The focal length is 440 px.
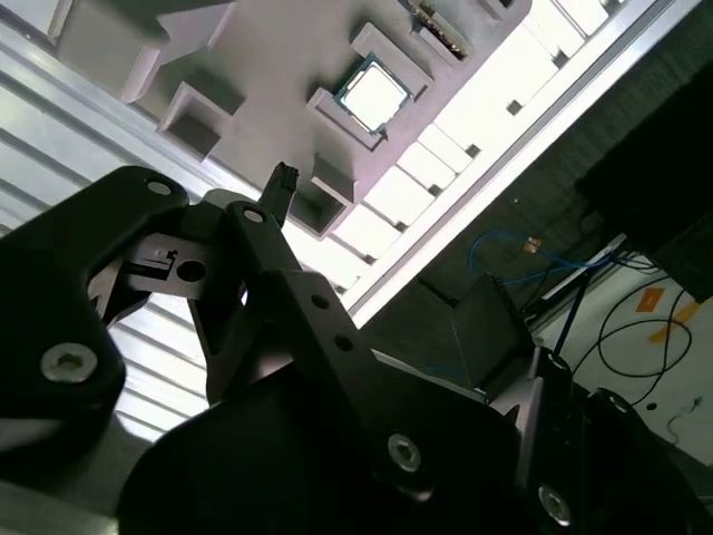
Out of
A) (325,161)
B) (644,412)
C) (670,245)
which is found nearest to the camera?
(325,161)

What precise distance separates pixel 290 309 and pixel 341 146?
9.74 inches

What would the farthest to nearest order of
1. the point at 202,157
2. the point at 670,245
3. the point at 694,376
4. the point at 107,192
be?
the point at 694,376
the point at 670,245
the point at 202,157
the point at 107,192

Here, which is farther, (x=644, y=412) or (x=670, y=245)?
(x=644, y=412)

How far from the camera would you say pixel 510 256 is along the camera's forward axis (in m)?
1.38

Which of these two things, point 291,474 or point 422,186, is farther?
point 422,186

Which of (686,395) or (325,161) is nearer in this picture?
(325,161)

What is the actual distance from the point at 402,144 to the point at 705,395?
1793 mm

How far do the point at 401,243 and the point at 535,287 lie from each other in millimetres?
1217

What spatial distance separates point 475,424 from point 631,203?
121.2cm

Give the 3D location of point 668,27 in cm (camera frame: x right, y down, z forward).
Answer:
(20.0, -15.2, 27.8)

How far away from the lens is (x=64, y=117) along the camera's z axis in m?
0.31

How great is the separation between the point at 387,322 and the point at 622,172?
829 millimetres

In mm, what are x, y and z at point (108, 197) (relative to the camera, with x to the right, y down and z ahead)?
(-51, -14, 90)

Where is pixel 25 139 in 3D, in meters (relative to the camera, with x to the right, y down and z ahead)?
(-0.238, -0.090, 0.313)

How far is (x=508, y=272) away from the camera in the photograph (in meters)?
1.42

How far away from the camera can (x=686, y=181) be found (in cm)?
97.5

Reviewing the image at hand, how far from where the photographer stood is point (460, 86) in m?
0.29

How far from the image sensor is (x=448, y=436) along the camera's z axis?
0.08m

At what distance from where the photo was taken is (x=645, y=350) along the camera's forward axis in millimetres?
1417

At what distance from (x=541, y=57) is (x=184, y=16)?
22.2cm

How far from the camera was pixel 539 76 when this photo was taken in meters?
0.29

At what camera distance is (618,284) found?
1269 millimetres
